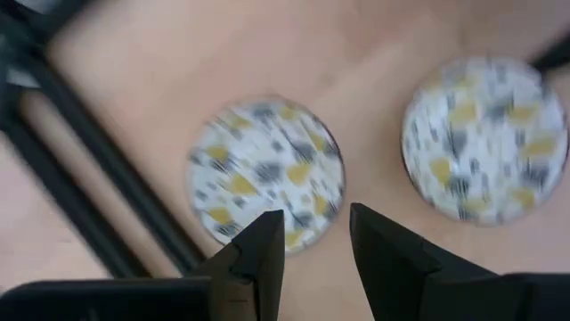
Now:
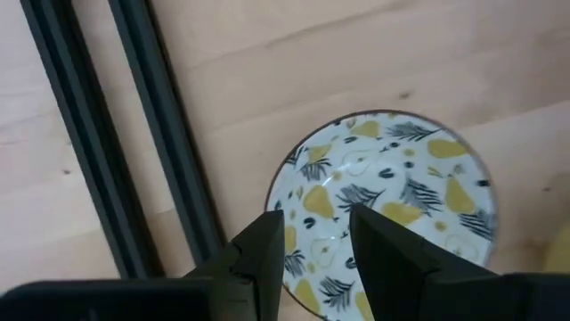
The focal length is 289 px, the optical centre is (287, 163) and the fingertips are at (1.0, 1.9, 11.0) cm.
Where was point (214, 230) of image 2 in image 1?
[176, 232]
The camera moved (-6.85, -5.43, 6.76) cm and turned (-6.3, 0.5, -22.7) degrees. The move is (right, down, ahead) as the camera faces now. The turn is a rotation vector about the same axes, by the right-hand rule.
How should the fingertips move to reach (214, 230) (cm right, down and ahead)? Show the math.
In image 1: (176, 232)
Lens distortion: small
Corrected for the turn = (176, 232) rotated by (6.3, -0.5, 22.7) degrees = (163, 152)
Shift in y = 152 - 230 = -78 px
Pixels from centre = 152 - 163 = -11 px
Depth = (focal length × move down - pixels from centre × move ahead) / shift = (289 × (-5.43) - (-11) × 6.76) / (-78) = (-1569.27 - (-74.36)) / (-78) = -1494.91 / (-78) = 19.2 cm
Right of the camera = (x - centre x) × depth / focal length = (214 - 287) × 19.2 / 289 = -4.8 cm
Down from the camera = (y - centre y) × depth / focal length = (230 - 163) × 19.2 / 289 = 4.5 cm
Offset = (right, down, depth) - fingertips = (-4.8, 4.5, 19.2) - (1.0, 1.9, 11.0) = (-5.8, 2.6, 8.2) cm
Between the fingers? no
